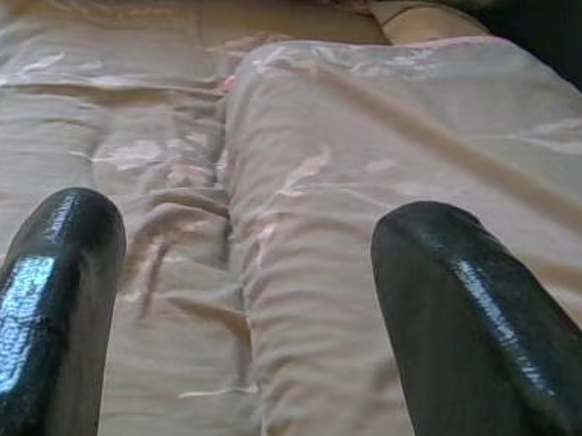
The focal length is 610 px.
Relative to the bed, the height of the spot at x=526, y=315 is 15.2 in.
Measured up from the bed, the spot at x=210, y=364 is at 0.0 in.
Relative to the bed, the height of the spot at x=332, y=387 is 4.7 in.
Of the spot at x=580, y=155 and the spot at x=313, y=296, the spot at x=313, y=296 is lower.
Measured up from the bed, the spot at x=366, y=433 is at 4.9 in.
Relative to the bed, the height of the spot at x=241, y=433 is 0.0 in.
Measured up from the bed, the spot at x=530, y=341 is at 15.3 in.
